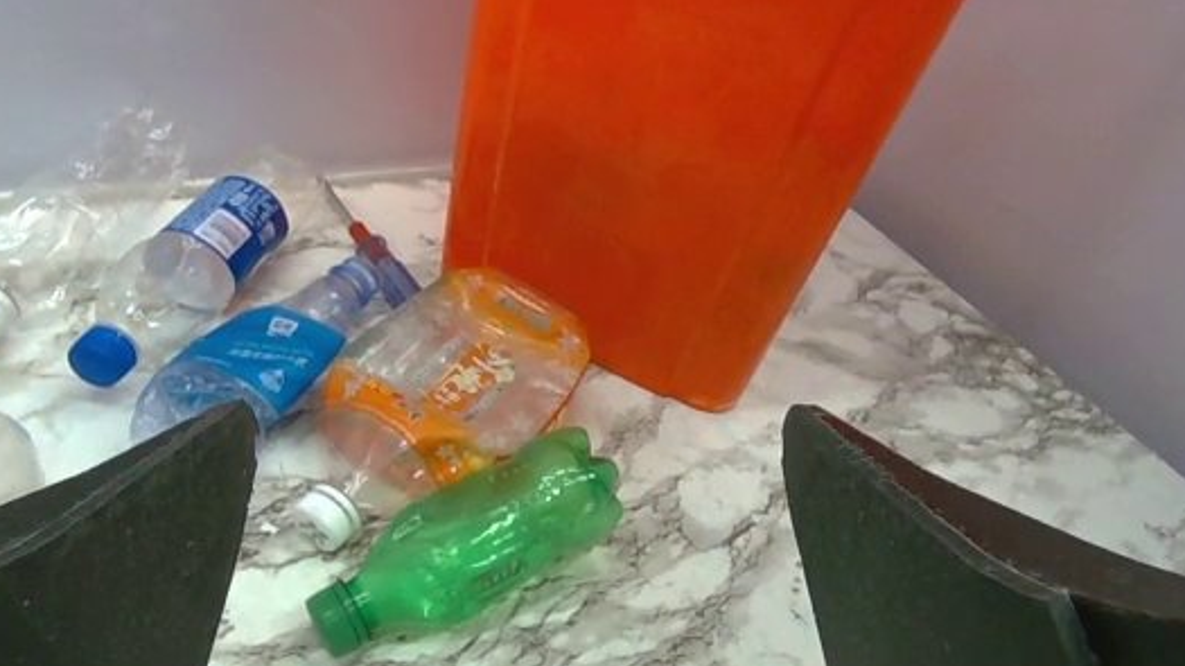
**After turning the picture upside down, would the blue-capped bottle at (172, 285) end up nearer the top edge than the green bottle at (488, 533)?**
no

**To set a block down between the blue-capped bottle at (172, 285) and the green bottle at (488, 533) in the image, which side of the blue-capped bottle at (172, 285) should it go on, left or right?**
right

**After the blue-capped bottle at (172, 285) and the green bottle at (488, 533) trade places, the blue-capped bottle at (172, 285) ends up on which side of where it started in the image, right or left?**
right

